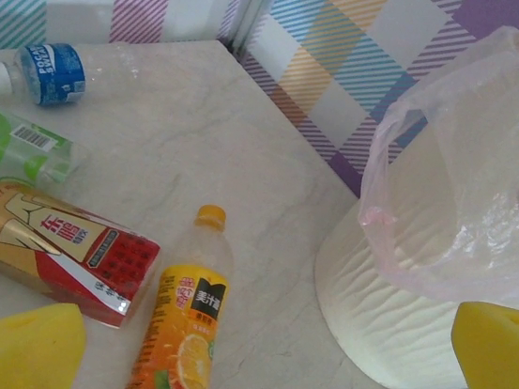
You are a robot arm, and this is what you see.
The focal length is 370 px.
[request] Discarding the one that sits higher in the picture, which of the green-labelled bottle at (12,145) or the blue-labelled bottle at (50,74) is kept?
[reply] The green-labelled bottle.
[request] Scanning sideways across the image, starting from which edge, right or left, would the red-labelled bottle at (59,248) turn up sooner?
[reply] Left.
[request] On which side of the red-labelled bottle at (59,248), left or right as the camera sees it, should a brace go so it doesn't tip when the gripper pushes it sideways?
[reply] Left.
